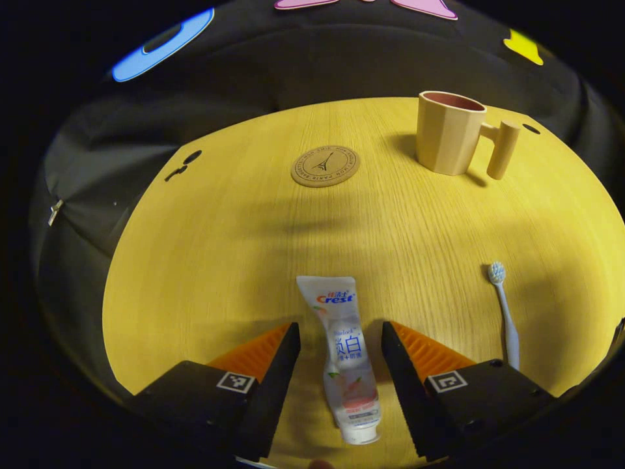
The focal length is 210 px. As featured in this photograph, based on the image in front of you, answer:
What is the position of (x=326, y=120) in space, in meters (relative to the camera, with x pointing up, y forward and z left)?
(0.263, 0.364, -0.020)

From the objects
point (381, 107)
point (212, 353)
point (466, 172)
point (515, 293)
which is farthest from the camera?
point (381, 107)

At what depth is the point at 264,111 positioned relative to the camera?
450mm

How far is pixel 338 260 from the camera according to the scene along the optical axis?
18.0 cm

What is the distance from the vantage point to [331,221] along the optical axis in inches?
8.16

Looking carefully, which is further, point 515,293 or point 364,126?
point 364,126

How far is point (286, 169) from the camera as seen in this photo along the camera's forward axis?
28.1 cm

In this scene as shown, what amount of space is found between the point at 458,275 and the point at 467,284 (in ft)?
0.041

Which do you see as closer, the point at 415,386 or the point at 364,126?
the point at 415,386

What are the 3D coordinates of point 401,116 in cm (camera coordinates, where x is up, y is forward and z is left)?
(27.0, 32.4, -16.6)

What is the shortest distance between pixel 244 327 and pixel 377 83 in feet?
1.866

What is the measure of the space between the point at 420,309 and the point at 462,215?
119 mm

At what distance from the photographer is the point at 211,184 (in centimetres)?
31.4

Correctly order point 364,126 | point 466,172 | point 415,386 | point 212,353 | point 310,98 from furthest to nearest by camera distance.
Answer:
point 310,98 → point 364,126 → point 466,172 → point 212,353 → point 415,386

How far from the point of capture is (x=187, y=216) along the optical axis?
280 millimetres

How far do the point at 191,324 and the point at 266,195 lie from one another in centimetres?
19.5

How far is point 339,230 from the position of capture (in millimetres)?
198

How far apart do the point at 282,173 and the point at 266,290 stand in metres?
0.181

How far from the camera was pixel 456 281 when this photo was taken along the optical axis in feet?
0.457

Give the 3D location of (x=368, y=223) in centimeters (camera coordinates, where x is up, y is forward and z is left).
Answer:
(1.3, 19.6, -5.4)

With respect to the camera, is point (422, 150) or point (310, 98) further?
point (310, 98)

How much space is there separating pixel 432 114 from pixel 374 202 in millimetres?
132

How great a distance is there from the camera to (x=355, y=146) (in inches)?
11.04
